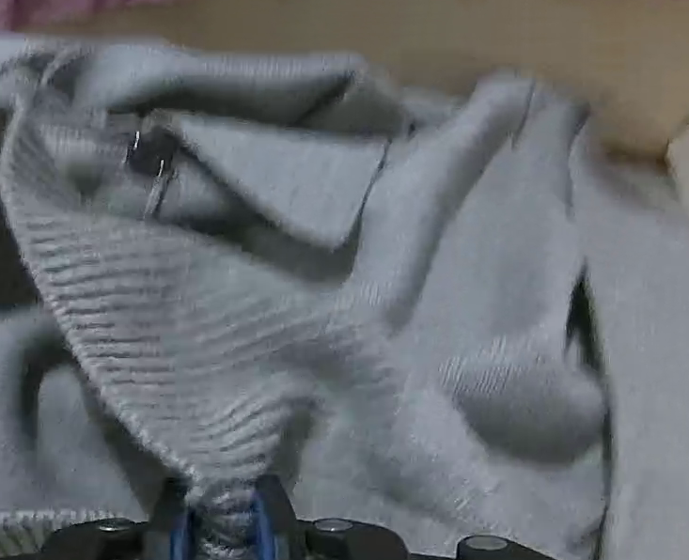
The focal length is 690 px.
larger camera distance pixel <572, 107> or pixel <355, 96>:
pixel <572, 107>
pixel <356, 552> z-depth:
3.6 inches
Distance (pixel <355, 96>, pixel <354, 46>):
4.4 inches
real distance pixel <236, 146> to pixel <572, 107>:
9.9 inches
